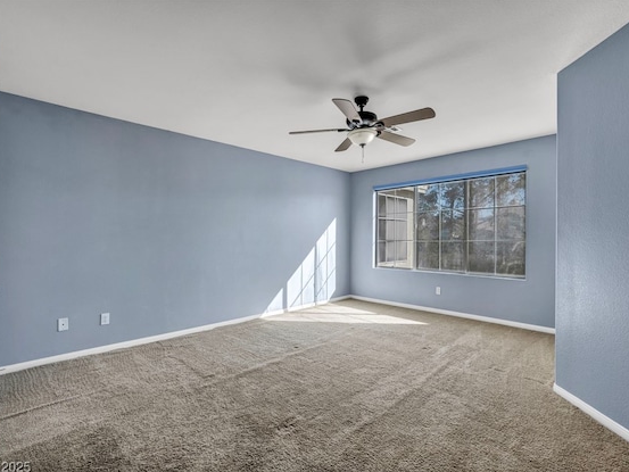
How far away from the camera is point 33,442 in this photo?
84.4 inches

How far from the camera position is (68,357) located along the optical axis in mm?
3518

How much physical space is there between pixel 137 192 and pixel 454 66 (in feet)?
11.4

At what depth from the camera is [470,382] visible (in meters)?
2.85

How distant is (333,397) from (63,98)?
3.62 metres

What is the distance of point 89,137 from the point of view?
12.1 feet

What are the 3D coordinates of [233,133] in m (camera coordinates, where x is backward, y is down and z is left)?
(-4.34, -1.27, 0.99)

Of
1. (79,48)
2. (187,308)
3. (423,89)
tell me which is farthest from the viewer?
(187,308)

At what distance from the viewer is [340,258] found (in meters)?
6.60

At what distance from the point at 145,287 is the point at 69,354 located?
0.92 m

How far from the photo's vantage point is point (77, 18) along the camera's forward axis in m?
2.13

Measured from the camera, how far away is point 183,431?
224cm

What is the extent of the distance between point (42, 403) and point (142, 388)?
65 cm

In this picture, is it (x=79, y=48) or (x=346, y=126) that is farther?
(x=346, y=126)

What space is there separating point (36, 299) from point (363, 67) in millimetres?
3594

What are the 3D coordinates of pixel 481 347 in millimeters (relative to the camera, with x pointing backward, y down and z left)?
(-3732, 1245, -1872)

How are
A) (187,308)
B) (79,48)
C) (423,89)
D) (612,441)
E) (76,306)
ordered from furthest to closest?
(187,308)
(76,306)
(423,89)
(79,48)
(612,441)

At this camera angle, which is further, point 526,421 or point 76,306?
point 76,306

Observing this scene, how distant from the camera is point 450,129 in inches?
157

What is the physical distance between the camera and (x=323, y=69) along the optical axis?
2.65 metres

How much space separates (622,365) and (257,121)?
376 cm

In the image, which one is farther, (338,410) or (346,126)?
(346,126)

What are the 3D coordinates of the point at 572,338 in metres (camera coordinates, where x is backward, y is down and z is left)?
(-2.48, 0.77, -1.95)
